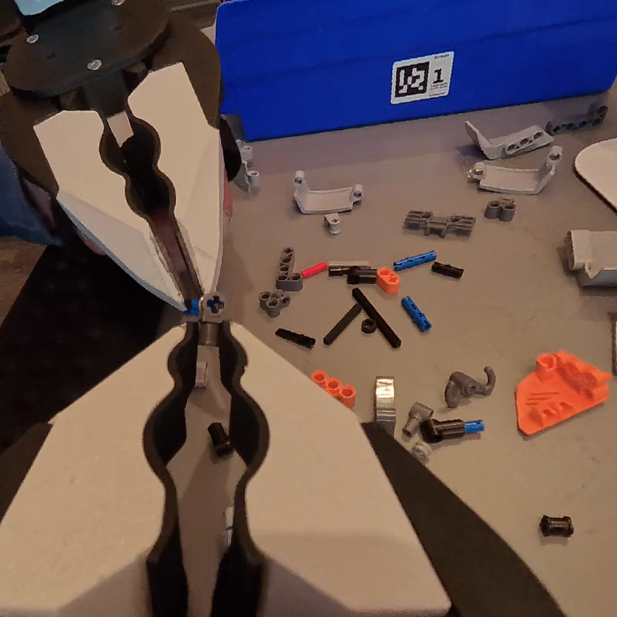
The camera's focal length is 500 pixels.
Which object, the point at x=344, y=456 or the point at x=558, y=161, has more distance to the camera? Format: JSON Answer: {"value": "point at x=558, y=161"}
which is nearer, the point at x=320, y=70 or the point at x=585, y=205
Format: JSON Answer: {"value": "point at x=585, y=205"}
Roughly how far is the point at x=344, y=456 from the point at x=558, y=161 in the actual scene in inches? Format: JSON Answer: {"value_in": 12.2}
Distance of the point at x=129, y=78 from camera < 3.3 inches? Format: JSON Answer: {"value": false}
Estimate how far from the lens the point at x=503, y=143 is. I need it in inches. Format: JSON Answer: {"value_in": 15.1}
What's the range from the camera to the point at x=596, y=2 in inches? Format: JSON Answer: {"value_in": 15.4}
